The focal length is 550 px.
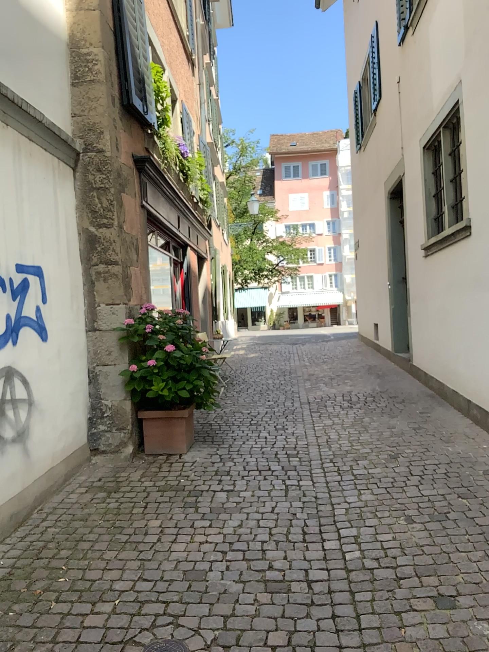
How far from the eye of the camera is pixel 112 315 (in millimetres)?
4762

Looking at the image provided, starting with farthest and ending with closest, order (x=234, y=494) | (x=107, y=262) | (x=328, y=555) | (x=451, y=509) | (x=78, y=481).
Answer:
(x=107, y=262) → (x=78, y=481) → (x=234, y=494) → (x=451, y=509) → (x=328, y=555)

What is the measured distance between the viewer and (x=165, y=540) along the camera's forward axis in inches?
125

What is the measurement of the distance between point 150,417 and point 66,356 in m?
0.93

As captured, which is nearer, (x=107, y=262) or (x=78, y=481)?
(x=78, y=481)

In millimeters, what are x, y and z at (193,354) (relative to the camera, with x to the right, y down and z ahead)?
(-470, 271, 4941)

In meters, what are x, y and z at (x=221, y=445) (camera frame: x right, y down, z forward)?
(-0.22, 1.10, 4.92)

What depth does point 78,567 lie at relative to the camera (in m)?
2.86

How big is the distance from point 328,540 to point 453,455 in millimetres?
1714

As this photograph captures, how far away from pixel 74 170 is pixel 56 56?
2.96ft

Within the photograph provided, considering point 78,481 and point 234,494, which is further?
point 78,481

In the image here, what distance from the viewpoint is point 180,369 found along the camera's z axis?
4.86 metres

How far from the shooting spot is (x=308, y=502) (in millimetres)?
3635

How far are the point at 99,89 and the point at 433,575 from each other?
4.47m

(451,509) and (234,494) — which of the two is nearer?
(451,509)

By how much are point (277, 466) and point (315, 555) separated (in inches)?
56.6

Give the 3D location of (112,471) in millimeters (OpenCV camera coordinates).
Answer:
(-1061, 1170, 4344)

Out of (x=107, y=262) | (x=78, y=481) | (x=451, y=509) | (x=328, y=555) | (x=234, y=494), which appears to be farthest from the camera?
(x=107, y=262)

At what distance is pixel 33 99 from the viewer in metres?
3.91

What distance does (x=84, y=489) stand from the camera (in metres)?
3.97

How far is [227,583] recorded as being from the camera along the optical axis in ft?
8.82

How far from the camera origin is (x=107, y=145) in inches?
193

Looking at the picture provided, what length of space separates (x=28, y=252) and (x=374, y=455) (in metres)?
3.06
